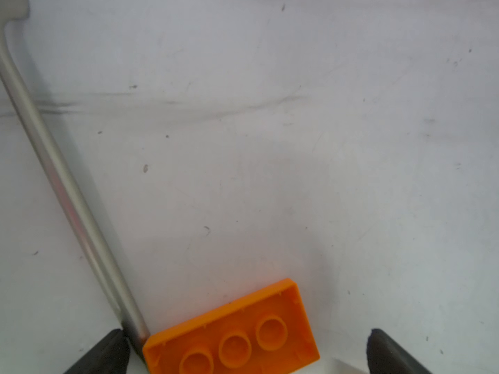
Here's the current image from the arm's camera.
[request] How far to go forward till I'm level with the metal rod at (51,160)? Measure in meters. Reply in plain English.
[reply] The axial distance from the jaws to the metal rod at (51,160) is 0.032 m.
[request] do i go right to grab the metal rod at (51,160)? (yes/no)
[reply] no
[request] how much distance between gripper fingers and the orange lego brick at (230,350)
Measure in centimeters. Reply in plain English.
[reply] From the end effector fingertips to the orange lego brick at (230,350) it is 0.7 cm.
